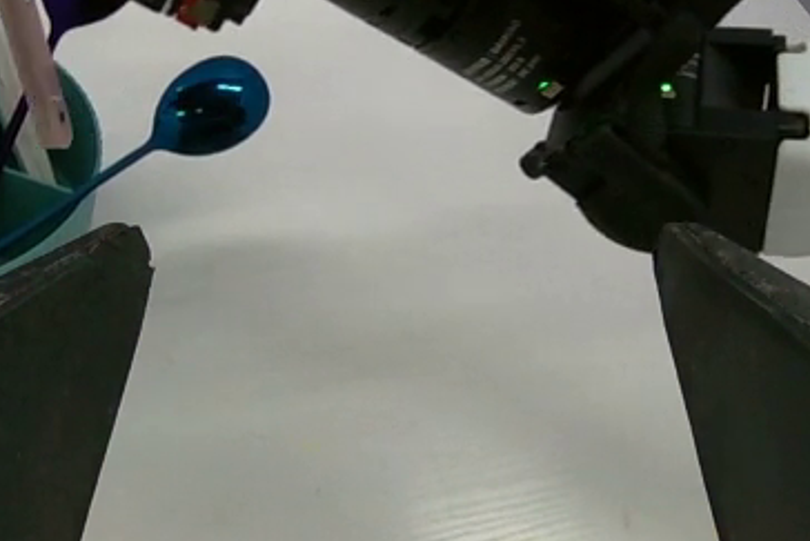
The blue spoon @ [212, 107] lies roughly 249 mm from the fingertips.
